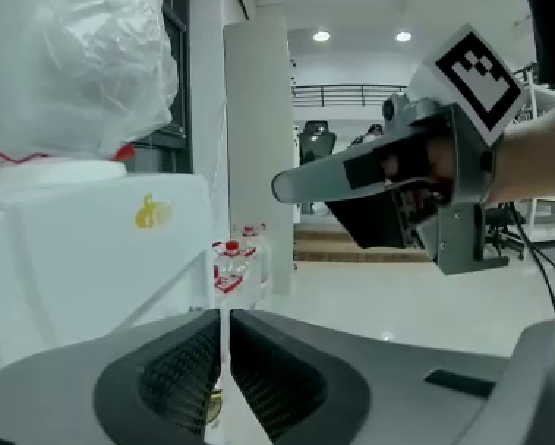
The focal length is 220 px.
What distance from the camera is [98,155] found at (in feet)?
0.597

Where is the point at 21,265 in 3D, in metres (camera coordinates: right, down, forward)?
(-0.131, 0.027, 0.067)

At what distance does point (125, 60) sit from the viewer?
133 mm

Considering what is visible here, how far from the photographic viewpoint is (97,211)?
0.392 feet

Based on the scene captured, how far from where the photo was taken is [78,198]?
105mm

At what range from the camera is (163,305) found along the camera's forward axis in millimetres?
261

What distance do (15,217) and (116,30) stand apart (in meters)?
0.175

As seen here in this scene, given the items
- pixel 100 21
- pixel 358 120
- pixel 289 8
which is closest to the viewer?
pixel 100 21

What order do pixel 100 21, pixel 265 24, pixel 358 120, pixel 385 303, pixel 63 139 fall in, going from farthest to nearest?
pixel 358 120 → pixel 385 303 → pixel 265 24 → pixel 63 139 → pixel 100 21

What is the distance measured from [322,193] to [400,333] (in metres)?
1.582

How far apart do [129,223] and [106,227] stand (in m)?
0.025

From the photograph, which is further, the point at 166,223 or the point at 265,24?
the point at 265,24

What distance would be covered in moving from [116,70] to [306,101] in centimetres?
560.8

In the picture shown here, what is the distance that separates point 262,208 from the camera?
1.545 metres

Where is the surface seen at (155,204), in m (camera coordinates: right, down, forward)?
(-0.116, -0.017, 0.189)

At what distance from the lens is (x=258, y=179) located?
4.929 ft

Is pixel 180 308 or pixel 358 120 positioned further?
pixel 358 120

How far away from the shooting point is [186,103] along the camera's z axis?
53.71 inches

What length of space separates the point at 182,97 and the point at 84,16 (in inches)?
60.65

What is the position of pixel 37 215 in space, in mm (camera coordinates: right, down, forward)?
(-130, -1, 77)

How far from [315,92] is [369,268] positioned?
4.400 m

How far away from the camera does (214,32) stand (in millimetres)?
1258

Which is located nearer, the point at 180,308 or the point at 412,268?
the point at 180,308
